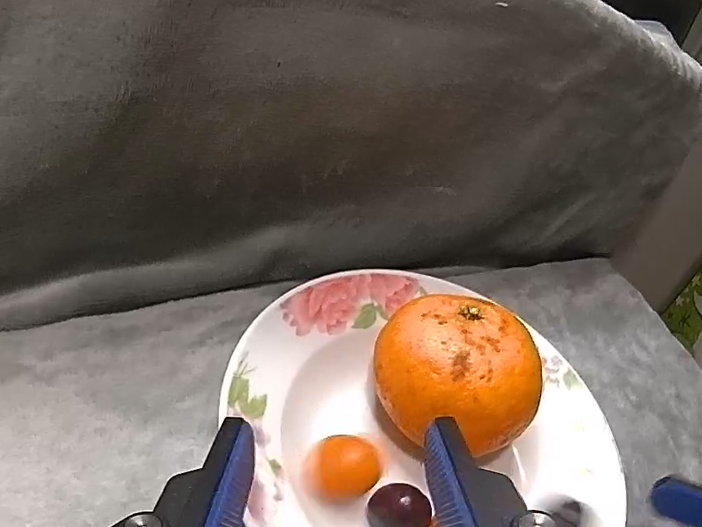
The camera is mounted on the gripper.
Is the blanket-covered backrest located at (11, 69) or the floral white plate located at (301, 364) the nearer one? Use a full sentence. Answer: In the depth comparison of the blanket-covered backrest located at (11, 69) and the floral white plate located at (301, 364), the closer one is the blanket-covered backrest.
teleop here, will the small orange fruit located at (347, 464) fit between the pads at 1.4 centimeters open? Answer: No.
From where this photo was taken, how far away is the small orange fruit located at (347, 464) in centimetres? Use a full sentence. Answer: The small orange fruit located at (347, 464) sits 17.6 centimeters from the camera.
The dark plum located at (397, 508) — depth in centimetres? Use a full sentence. Answer: Relative to the camera, the dark plum located at (397, 508) sits at a depth of 16.6 centimeters.
If I drew a straight line from the small orange fruit located at (347, 464) to the dark plum located at (397, 508), how long would it be in centimetres? Use a full sentence. Answer: In the real scene, the small orange fruit located at (347, 464) and the dark plum located at (397, 508) are separated by 2.4 centimeters, point to point.
